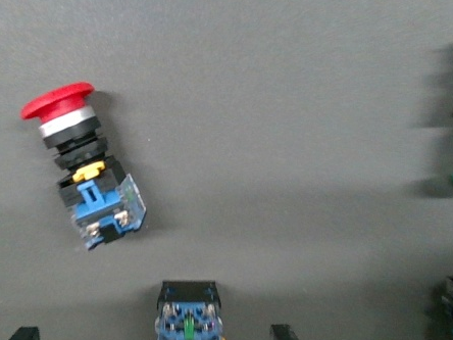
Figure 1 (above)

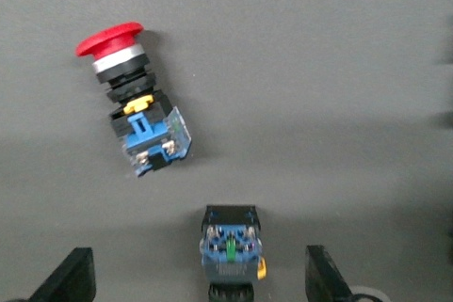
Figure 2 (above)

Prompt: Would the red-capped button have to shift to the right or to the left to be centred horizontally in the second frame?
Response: right

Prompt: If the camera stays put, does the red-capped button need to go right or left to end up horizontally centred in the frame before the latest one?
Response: right

